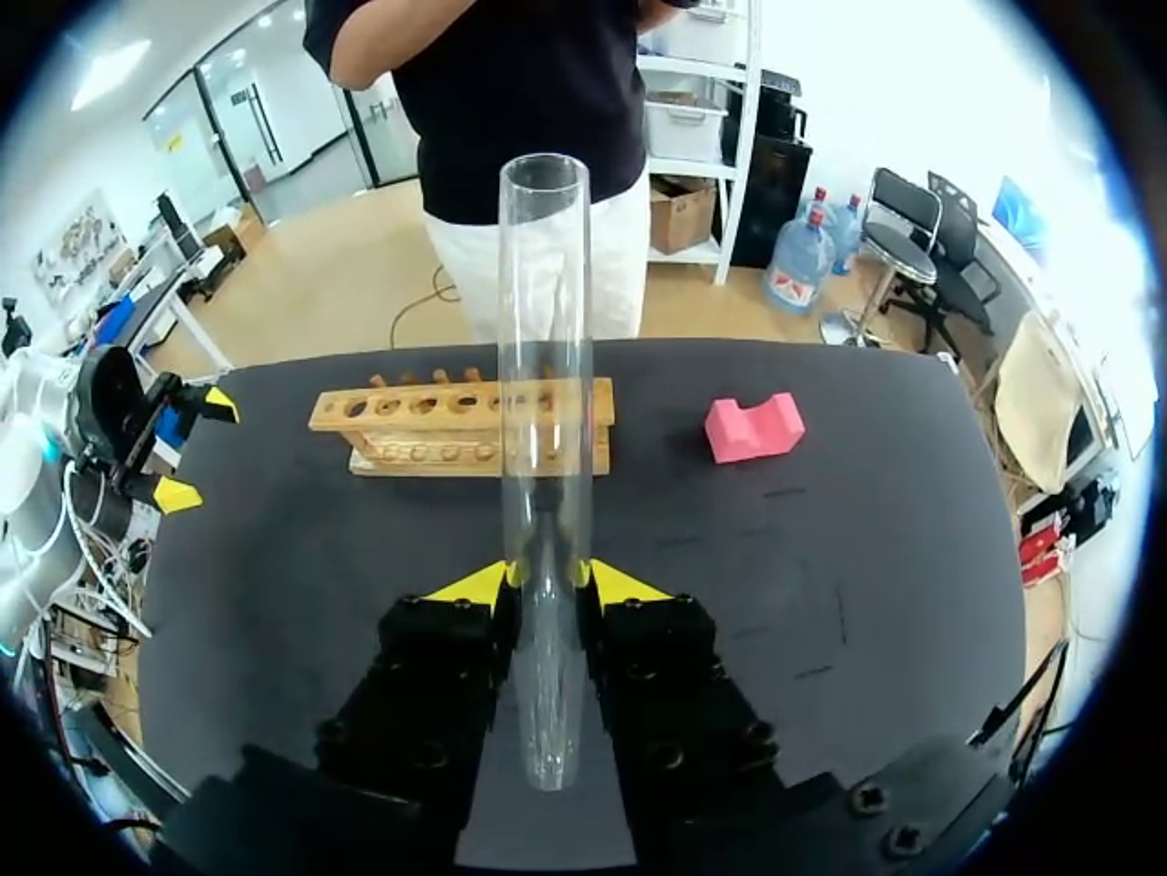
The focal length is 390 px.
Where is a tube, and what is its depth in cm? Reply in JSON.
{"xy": [544, 192], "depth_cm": 9.2}
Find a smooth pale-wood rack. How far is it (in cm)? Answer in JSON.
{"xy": [440, 424], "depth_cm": 25.9}
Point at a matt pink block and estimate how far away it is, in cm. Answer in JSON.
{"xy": [768, 429], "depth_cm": 30.4}
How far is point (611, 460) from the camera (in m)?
0.327
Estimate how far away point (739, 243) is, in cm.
153.9
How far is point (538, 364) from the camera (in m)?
0.095
